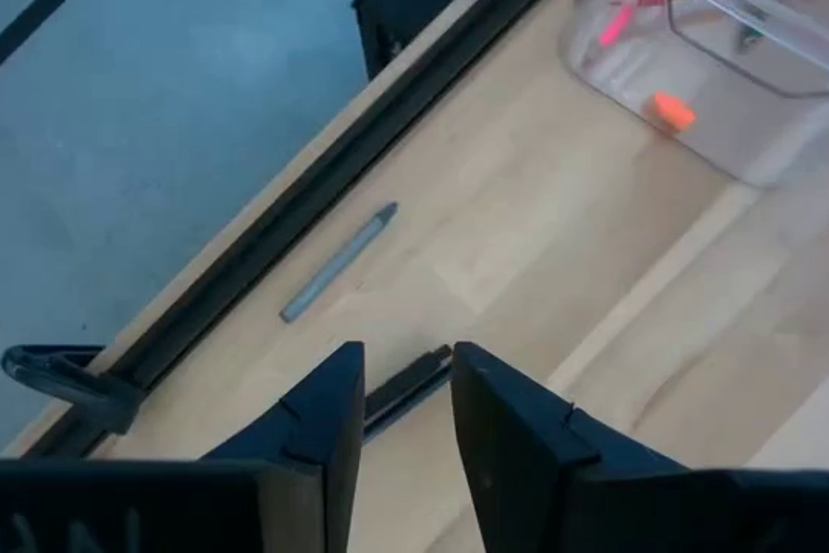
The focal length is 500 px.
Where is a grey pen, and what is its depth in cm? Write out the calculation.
Position in the image: (352, 248)
Endpoints: (283, 320), (396, 203)
Size in the image = √((396 - 283)² + (320 - 203)²) = 163 px
Physical size ≈ 8.9 cm
Depth = focal length × physical size / size in the image = 500 × 8.9 / 163 = 27.3 cm
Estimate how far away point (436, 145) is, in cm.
28.0
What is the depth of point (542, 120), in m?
0.276
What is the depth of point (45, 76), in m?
1.270
